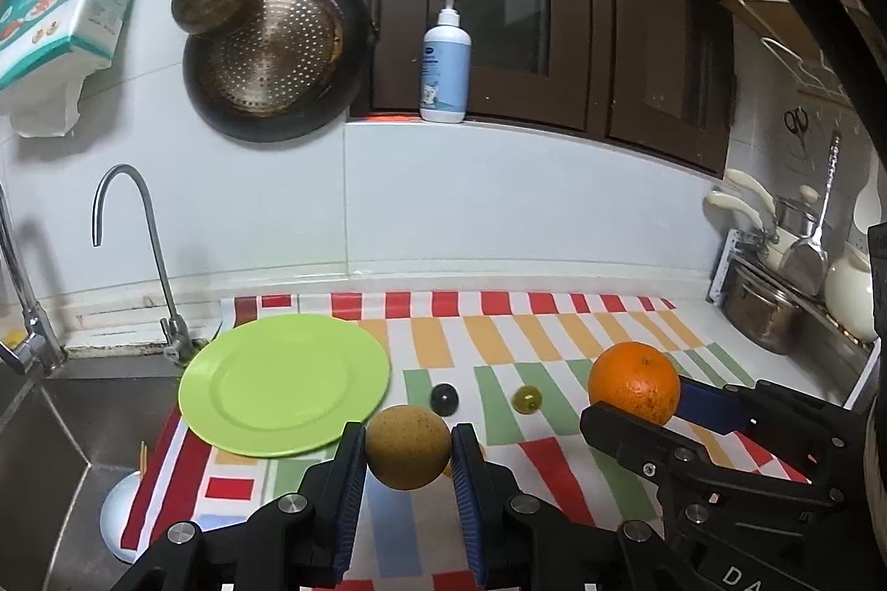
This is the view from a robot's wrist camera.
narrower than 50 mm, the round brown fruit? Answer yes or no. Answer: yes
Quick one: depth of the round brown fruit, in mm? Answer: About 108 mm.
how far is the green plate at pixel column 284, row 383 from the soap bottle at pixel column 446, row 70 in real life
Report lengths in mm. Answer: Roughly 410 mm in a straight line.
